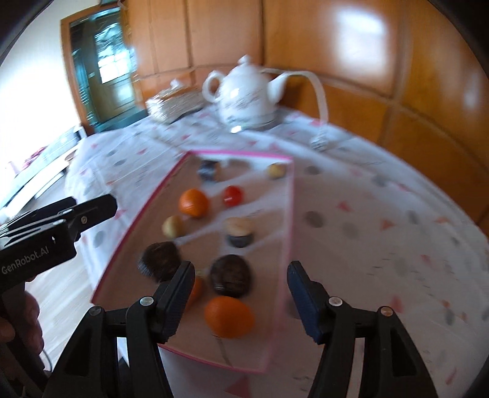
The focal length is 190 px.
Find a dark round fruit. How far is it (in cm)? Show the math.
Position in the image: (229, 271)
Endpoints: (211, 281), (250, 271)
Size in pixels = √((250 − 211)² + (281 − 271)²) = 40 px
Physical size ≈ 3.9 cm
Distance = focal length × physical size / size in pixels = 190 × 3.9 / 40 = 18.5 cm
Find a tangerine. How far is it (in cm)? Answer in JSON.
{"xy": [229, 318], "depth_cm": 13.2}
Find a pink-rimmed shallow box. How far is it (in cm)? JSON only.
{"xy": [267, 203], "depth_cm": 26.4}
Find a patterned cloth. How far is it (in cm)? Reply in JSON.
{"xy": [377, 234], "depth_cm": 22.6}
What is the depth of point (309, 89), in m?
0.396
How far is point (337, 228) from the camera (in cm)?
23.5
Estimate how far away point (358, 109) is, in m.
0.340
